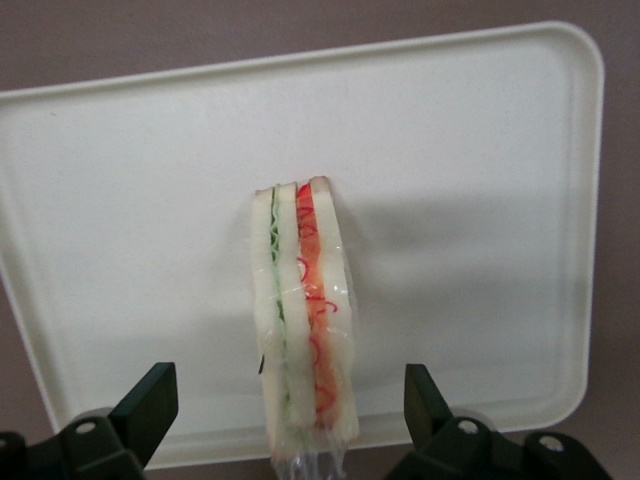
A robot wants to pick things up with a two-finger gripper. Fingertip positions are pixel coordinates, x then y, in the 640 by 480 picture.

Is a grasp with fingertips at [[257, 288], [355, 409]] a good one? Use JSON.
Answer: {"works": false, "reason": "slips"}

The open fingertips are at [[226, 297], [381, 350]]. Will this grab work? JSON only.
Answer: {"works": false, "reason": "slips"}

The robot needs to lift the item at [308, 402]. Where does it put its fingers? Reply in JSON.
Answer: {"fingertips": [[235, 317], [369, 291]]}

